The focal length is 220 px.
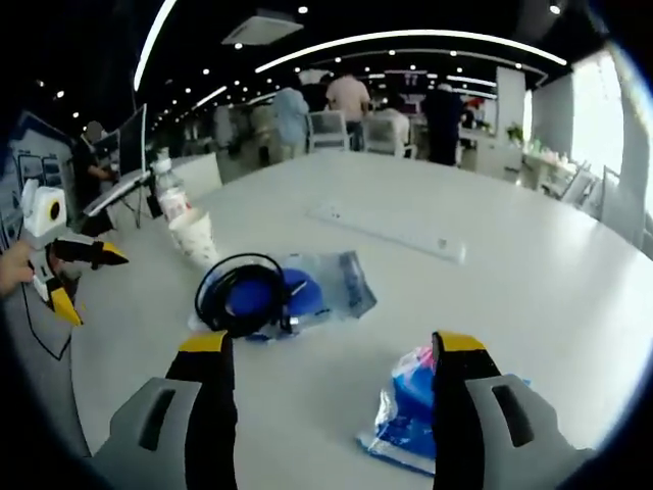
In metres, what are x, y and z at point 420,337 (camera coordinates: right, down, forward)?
(0.089, 0.096, 0.187)

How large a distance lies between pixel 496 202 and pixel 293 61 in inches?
215.71

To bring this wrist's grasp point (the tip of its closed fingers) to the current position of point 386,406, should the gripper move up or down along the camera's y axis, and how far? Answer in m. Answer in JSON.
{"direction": "down", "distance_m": 0.062}

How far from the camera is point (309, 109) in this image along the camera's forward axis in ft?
7.988

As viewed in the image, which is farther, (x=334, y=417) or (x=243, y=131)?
(x=243, y=131)

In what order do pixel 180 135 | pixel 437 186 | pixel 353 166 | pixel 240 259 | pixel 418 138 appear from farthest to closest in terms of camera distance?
pixel 180 135 → pixel 418 138 → pixel 353 166 → pixel 437 186 → pixel 240 259

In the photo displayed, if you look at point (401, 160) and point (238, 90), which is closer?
point (401, 160)

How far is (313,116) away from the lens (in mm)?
2329

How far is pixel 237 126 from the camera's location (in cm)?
452.7

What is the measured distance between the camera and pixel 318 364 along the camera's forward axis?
0.174 metres

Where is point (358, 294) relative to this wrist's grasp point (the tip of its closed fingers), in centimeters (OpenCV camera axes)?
(1.8, 0.1, 9.4)

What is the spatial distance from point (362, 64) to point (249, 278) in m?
5.826

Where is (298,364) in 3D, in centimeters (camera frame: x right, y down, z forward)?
(-3.0, 11.4, 17.4)

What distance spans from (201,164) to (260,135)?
354.2cm

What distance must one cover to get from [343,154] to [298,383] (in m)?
0.937

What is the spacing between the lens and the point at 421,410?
10.8 centimetres

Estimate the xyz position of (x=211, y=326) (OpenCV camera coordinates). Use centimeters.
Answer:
(-12.3, 8.8, 18.7)

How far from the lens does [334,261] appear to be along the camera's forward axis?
0.282m

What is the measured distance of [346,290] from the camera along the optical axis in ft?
0.765

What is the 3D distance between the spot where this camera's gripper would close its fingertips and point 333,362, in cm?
7.4

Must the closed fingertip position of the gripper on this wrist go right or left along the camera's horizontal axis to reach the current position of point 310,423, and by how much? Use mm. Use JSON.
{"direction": "left", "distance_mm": 27}

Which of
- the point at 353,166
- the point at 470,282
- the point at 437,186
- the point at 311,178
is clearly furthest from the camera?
the point at 353,166

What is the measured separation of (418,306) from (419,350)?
69mm

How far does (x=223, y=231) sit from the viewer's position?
39.9cm

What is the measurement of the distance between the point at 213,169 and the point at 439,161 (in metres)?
2.410

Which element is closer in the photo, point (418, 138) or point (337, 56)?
point (418, 138)

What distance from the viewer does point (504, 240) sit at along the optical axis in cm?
30.3
